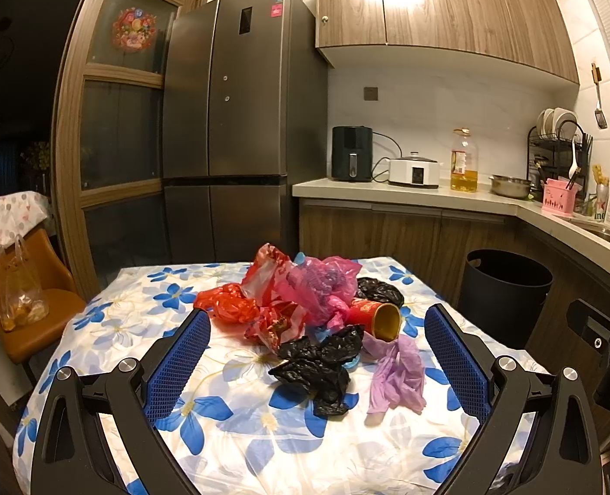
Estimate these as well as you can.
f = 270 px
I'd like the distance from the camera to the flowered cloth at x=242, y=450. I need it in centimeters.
Roughly 19.6cm.
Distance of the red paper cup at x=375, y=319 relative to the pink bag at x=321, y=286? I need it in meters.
They're about 0.090m apart.
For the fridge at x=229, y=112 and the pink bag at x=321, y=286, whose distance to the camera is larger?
The fridge.
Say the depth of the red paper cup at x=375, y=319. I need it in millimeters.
That's 349mm.
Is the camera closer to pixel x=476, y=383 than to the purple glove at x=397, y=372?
Yes
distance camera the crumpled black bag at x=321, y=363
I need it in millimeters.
Roughly 272mm.
